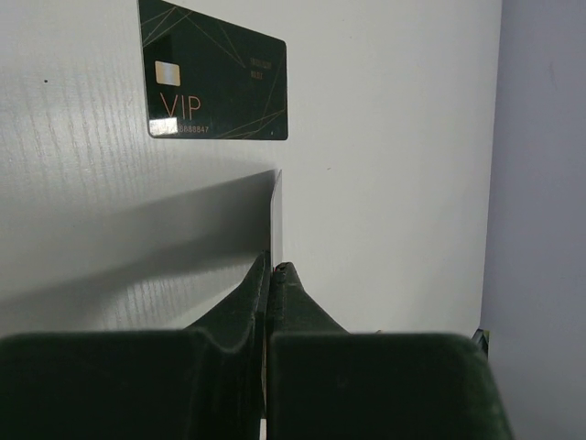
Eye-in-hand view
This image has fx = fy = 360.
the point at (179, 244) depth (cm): 16.0
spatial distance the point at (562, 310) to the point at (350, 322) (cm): 54.3
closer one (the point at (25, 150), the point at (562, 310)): point at (25, 150)
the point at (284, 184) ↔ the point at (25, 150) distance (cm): 12.5
